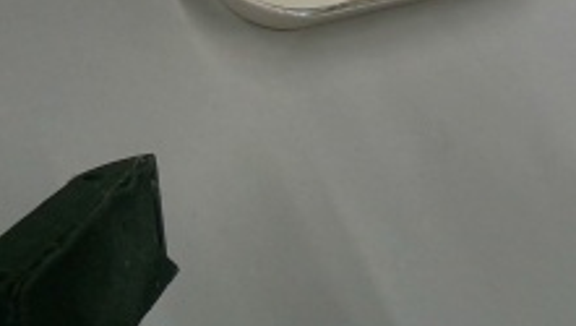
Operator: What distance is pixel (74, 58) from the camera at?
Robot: 0.167 m
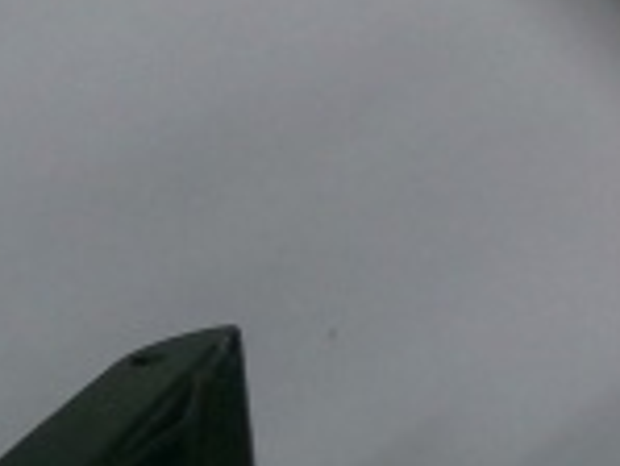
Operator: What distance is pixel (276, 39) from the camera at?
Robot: 0.174 m
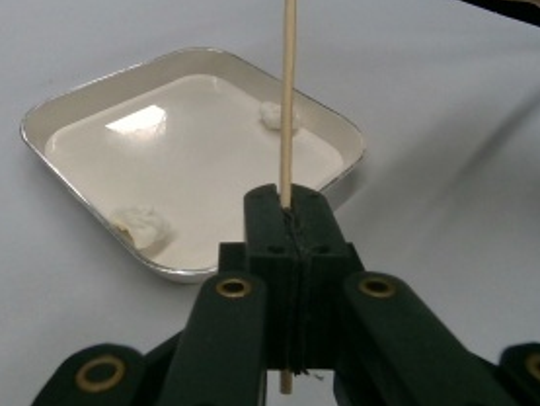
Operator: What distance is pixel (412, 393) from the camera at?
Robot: 0.051 m
